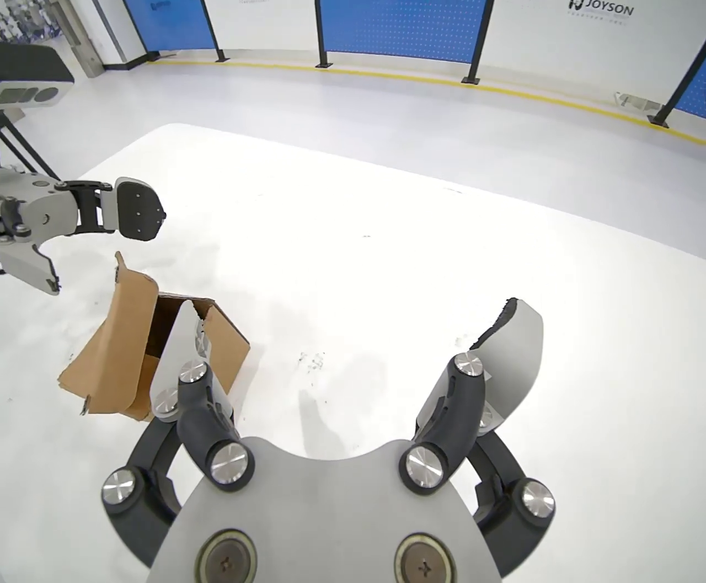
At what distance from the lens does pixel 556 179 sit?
130.5 centimetres

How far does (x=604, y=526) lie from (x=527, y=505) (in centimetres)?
20.1

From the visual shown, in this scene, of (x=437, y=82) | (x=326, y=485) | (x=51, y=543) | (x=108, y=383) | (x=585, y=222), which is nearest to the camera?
(x=326, y=485)

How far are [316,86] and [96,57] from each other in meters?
3.386

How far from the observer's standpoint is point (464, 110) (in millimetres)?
1743

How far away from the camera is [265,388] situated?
0.242m

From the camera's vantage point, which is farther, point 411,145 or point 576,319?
point 411,145

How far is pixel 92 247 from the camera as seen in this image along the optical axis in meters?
0.368

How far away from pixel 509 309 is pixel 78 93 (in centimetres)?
490.4

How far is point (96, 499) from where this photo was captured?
0.207m

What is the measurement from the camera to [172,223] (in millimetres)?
378

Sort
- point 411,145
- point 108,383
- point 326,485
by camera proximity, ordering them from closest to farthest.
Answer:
1. point 326,485
2. point 108,383
3. point 411,145

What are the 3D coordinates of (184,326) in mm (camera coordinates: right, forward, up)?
(-58, 104, -12)

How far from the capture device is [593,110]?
164.8 centimetres

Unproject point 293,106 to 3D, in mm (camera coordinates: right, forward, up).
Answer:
(-322, 1999, 1482)

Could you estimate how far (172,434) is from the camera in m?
0.084

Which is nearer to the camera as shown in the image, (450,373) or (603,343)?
(450,373)

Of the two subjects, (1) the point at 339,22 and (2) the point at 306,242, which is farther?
(1) the point at 339,22

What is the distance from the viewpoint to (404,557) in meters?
0.049

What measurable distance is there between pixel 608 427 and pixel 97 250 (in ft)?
1.974

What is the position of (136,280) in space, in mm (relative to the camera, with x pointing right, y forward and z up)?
(-110, 148, 9)

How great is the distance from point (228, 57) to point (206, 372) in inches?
158.32

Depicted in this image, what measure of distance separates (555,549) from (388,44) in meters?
2.966
